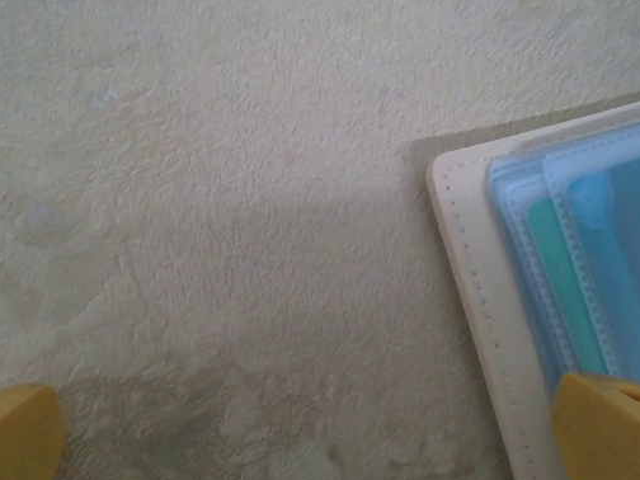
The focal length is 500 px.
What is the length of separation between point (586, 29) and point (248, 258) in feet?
0.301

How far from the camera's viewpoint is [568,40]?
0.367 ft

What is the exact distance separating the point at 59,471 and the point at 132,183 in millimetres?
59

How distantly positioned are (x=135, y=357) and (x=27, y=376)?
0.85 inches

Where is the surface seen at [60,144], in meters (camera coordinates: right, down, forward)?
(-0.054, -0.020, 0.099)

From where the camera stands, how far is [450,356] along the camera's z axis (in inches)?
4.21

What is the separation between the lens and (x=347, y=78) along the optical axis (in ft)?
0.347

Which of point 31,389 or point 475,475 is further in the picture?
point 475,475

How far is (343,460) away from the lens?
10.4 centimetres

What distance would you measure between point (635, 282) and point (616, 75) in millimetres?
48

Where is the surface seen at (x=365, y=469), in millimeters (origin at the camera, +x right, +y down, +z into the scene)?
(9, 47, 105)

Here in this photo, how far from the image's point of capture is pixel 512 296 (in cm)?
10.1

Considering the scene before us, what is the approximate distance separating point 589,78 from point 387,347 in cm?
7.6

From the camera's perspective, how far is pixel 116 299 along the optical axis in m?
0.099

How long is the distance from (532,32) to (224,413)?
0.107 m

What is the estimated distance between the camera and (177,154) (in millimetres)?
101

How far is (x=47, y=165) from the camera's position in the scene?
9.8cm

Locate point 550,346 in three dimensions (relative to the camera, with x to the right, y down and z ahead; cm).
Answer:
(4.5, 2.1, 9.9)

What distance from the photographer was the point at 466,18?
10.9 cm
